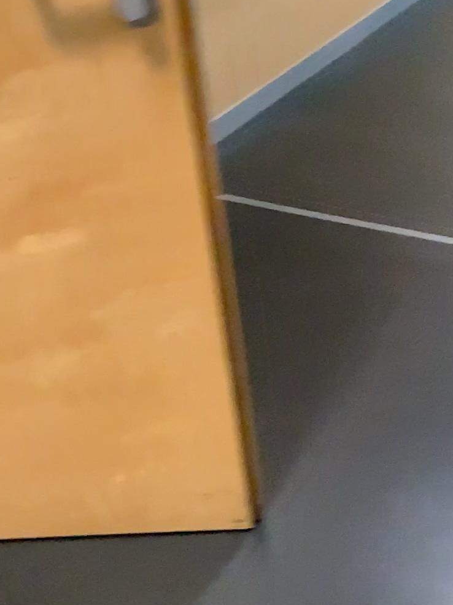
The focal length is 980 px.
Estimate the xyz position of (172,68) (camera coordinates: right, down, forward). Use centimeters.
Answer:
(-7, -29, 126)

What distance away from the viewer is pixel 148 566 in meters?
1.72

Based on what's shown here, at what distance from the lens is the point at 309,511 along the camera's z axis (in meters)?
1.78

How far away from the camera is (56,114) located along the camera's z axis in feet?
4.28

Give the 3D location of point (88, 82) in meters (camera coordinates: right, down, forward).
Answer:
(-0.18, -0.28, 1.28)

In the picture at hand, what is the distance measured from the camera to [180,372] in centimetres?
154

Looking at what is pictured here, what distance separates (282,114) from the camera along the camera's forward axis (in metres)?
3.23

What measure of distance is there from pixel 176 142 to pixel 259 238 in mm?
1268

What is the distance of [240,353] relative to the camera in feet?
7.07

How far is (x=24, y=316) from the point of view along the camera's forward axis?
4.92ft

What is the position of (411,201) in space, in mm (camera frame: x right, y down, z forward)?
(498, -269, 2656)

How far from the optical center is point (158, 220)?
1392 mm

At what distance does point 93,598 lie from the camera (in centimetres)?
168

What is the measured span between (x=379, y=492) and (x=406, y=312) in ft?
1.86
